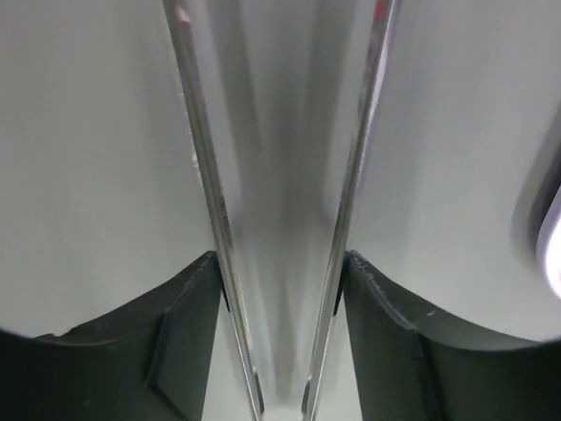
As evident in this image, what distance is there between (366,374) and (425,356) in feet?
0.16

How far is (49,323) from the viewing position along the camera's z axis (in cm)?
18.6

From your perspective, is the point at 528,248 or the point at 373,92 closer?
the point at 373,92

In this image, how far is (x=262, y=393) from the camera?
20.2 cm

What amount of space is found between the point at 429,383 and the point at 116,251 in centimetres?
14.2

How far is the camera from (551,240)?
145mm

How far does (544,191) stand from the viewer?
0.474 feet

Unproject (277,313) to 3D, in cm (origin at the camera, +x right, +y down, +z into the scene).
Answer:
(-0.2, 4.9, 17.7)

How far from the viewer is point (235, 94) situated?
13.4 centimetres

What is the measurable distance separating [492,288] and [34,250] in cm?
20.6

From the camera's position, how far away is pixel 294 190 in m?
0.15

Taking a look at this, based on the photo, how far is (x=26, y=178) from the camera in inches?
5.95

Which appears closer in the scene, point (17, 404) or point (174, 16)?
point (17, 404)

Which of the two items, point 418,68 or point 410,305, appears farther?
point 418,68

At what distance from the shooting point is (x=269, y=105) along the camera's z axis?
0.445ft

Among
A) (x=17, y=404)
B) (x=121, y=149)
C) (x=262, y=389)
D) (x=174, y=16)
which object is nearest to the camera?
(x=17, y=404)

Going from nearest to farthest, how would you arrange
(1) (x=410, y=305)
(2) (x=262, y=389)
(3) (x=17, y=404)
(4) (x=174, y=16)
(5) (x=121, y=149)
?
(3) (x=17, y=404), (1) (x=410, y=305), (4) (x=174, y=16), (5) (x=121, y=149), (2) (x=262, y=389)

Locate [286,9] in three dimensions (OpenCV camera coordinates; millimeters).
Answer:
(2, -66, 121)

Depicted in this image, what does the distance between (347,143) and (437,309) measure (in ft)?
0.24

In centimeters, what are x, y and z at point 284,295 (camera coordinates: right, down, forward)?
(0.2, 3.9, 17.2)

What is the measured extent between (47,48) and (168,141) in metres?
0.05

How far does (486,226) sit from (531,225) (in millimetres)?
18

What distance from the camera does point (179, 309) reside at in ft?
0.30
